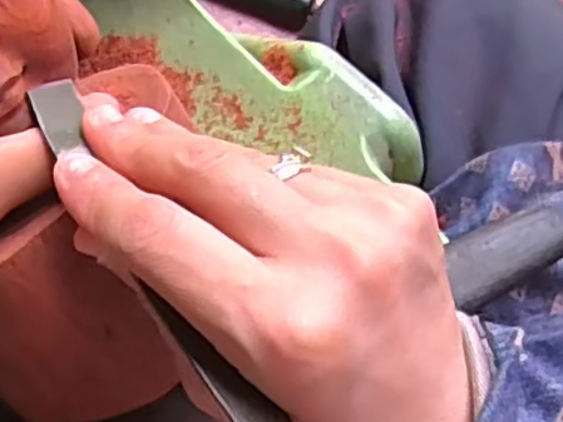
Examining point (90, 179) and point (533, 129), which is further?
point (533, 129)

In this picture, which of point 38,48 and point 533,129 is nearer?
point 38,48

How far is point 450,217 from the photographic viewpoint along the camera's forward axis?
1.242 feet

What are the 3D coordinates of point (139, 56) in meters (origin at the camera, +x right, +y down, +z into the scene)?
(-0.072, -0.078, 0.379)

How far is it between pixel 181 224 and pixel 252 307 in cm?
2.5

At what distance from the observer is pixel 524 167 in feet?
1.188

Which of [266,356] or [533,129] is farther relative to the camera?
[533,129]

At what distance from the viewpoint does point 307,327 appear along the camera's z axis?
16.6cm

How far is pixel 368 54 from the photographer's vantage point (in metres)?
0.396

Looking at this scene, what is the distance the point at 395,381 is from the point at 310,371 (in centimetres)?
2.7

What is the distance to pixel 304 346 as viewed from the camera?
6.55 inches

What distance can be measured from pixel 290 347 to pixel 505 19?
0.914 ft

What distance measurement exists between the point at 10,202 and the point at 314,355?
101mm

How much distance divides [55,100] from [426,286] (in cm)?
11.8

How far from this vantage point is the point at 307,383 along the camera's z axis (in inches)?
6.77

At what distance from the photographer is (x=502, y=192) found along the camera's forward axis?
1.178ft

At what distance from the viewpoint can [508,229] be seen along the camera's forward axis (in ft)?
1.059

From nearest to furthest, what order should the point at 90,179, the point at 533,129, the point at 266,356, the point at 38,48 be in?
1. the point at 266,356
2. the point at 90,179
3. the point at 38,48
4. the point at 533,129

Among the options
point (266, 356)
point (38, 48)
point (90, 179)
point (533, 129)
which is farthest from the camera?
point (533, 129)

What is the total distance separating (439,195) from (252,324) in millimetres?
226

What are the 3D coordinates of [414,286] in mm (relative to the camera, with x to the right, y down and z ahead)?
(32, 18, 191)

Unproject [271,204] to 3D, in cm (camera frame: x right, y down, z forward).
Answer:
(-0.3, -0.2, 18.3)

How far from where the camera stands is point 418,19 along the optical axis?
0.405 m
